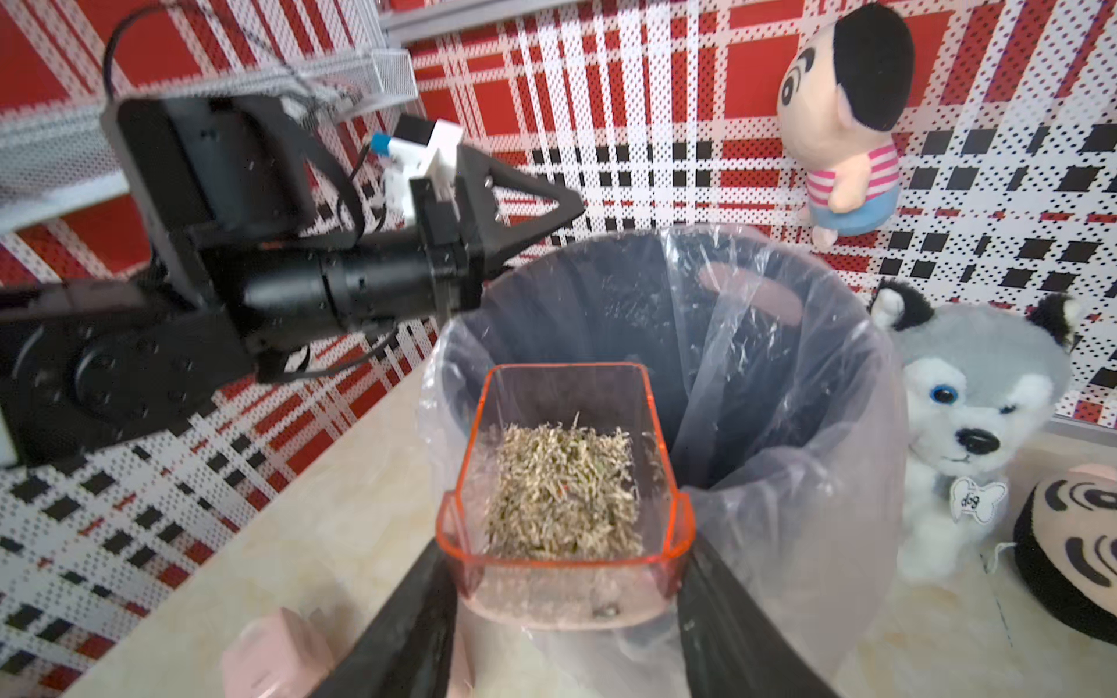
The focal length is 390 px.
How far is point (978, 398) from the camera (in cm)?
27.0
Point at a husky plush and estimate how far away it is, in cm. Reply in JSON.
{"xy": [978, 411], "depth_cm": 27.0}
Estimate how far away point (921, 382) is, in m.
0.288
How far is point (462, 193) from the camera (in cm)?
21.9
